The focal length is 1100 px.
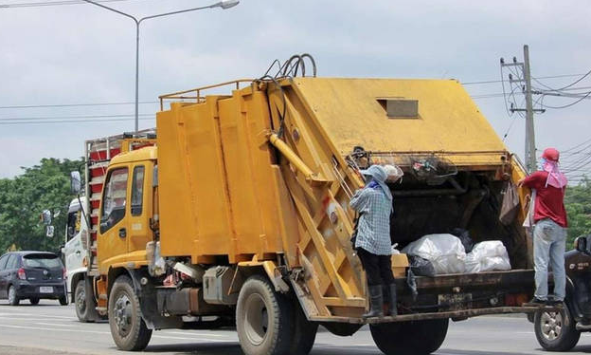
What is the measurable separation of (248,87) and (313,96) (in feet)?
3.23

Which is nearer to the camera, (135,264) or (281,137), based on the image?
(281,137)

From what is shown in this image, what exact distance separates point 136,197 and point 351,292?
16.3 feet

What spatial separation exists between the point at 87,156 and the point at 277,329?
401 inches

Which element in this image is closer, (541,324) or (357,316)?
(357,316)

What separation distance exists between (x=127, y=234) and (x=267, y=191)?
369 centimetres

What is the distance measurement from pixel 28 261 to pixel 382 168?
72.6 ft

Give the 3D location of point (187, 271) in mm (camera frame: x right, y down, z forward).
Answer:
(-1300, 1130, 13220)

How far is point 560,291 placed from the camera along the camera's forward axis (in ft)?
36.9

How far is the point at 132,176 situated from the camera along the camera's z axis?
48.8 ft

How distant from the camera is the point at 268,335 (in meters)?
11.6

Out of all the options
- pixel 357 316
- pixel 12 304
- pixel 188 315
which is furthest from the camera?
pixel 12 304

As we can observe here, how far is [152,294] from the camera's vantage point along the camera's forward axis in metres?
14.1

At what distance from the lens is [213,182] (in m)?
12.6

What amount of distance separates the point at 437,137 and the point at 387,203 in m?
1.50

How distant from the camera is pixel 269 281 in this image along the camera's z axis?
11.8 meters

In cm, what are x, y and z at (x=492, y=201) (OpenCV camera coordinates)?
(214, 26, 1199)

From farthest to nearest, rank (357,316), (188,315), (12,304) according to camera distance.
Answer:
(12,304)
(188,315)
(357,316)

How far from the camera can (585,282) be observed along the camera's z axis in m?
13.8

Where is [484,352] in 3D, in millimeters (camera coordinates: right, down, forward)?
(2368, 2190, 13818)

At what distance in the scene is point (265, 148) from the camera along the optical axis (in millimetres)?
11804

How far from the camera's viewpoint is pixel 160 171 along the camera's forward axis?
44.4 feet

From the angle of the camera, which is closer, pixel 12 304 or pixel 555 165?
pixel 555 165
